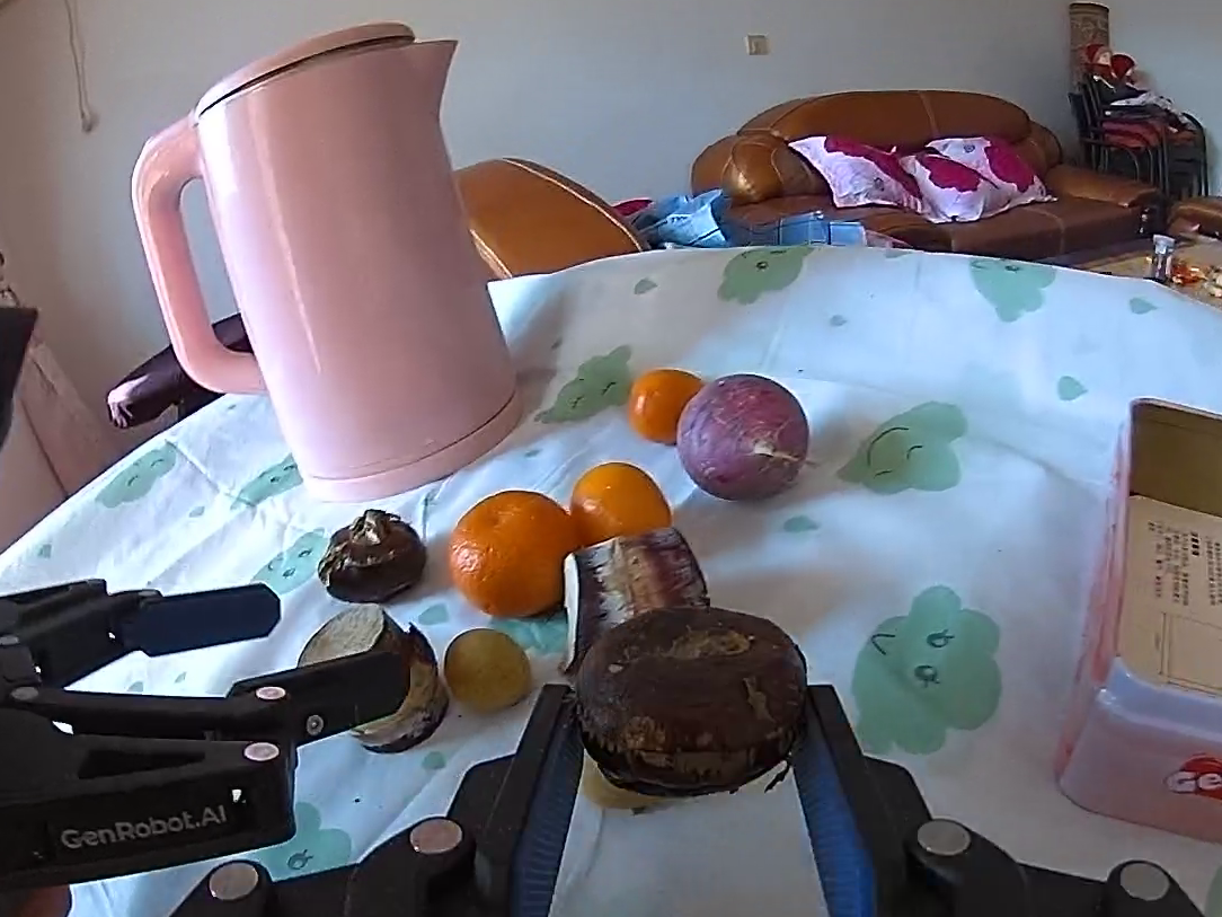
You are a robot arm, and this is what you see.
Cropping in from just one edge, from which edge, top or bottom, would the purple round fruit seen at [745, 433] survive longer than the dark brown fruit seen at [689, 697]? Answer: Bottom
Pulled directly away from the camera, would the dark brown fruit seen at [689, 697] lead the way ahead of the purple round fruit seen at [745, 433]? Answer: No
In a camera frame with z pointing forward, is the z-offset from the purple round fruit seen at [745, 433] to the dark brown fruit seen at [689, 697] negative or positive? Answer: Negative
